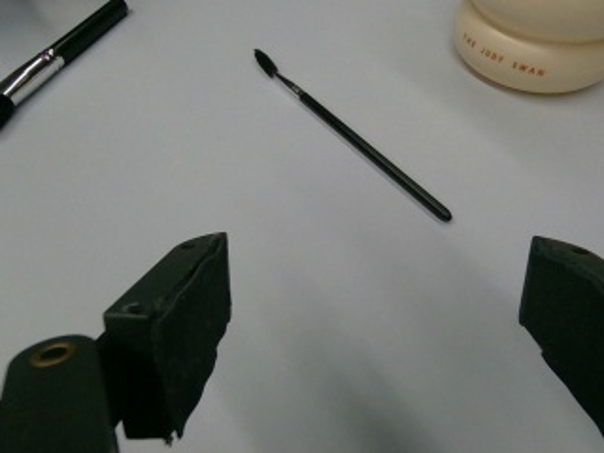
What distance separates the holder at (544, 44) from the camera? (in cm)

approx. 20.5 cm

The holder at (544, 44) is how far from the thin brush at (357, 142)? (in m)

approx. 0.111 m

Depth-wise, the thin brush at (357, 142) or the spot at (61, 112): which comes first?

the thin brush at (357, 142)

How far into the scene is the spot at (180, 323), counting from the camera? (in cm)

approx. 7.3 cm

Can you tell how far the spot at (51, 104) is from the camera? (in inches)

approx. 10.3 in

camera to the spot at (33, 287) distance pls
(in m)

approx. 0.184 m

